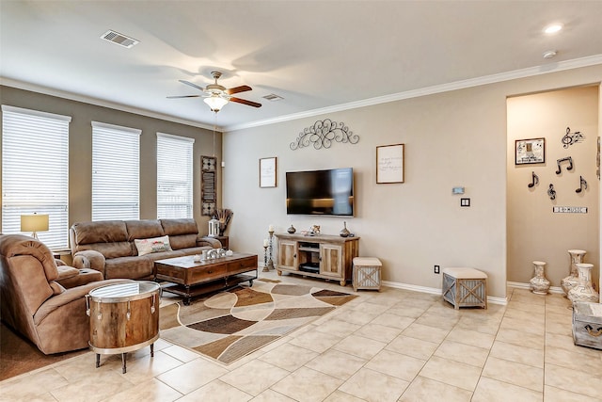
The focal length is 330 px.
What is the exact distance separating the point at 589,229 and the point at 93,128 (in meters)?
7.58

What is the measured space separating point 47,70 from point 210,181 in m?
3.55

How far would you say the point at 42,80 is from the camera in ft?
15.1

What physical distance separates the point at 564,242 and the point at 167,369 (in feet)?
17.6

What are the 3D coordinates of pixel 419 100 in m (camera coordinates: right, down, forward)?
(1.76, -1.49, 4.95)

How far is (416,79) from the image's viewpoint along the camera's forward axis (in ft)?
14.7

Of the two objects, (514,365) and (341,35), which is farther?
(341,35)

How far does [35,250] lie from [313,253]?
13.4ft

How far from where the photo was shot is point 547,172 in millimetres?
4926

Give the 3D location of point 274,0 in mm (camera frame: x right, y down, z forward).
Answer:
(-219, -1634, 2732)

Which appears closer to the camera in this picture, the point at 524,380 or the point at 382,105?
the point at 524,380

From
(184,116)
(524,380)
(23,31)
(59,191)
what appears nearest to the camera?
(524,380)

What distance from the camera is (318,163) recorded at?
604cm

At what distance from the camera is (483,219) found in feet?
14.6

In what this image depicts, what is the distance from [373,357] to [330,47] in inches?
121

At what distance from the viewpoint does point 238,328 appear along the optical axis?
11.5 ft

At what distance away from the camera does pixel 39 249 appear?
275cm

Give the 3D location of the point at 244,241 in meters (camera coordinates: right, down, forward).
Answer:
(-1.21, 0.86, 7.12)

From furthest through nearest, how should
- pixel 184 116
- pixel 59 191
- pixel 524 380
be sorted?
pixel 184 116
pixel 59 191
pixel 524 380

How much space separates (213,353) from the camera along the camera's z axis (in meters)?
2.91

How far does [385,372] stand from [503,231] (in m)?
2.77

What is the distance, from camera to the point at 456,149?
4.66m
